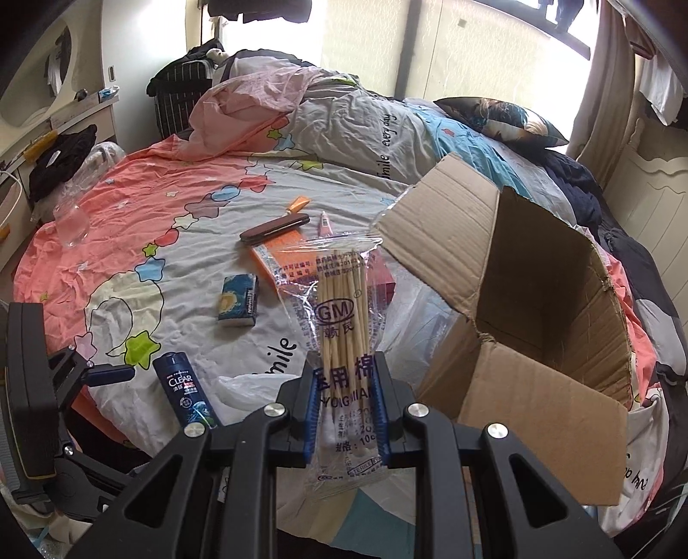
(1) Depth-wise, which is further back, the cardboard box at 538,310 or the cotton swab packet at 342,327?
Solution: cardboard box
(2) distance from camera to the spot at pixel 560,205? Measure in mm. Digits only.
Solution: 483
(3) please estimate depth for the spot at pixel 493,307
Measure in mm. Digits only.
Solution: 343
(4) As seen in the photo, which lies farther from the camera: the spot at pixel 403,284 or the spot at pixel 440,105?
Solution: spot at pixel 440,105
